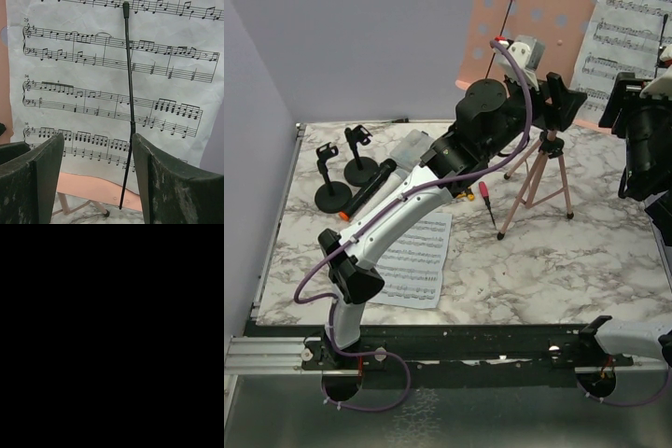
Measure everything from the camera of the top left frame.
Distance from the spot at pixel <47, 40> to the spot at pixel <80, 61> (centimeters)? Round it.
4 cm
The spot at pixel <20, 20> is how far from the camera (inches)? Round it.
7 in
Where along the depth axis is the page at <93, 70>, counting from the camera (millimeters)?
180 mm
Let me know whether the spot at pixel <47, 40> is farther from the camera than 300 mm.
No
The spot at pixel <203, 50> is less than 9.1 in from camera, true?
Yes
